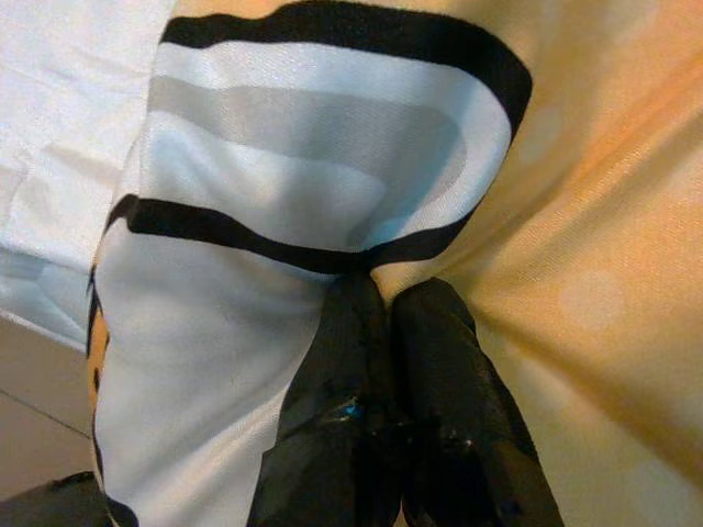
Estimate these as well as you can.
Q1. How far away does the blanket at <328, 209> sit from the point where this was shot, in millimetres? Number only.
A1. 77

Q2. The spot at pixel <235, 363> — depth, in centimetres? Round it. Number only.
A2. 9

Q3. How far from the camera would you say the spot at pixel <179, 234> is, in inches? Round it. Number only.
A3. 3

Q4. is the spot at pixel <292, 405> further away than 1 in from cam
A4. yes

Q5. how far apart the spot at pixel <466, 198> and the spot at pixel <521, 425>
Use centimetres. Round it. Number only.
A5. 4

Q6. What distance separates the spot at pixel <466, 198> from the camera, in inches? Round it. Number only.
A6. 3

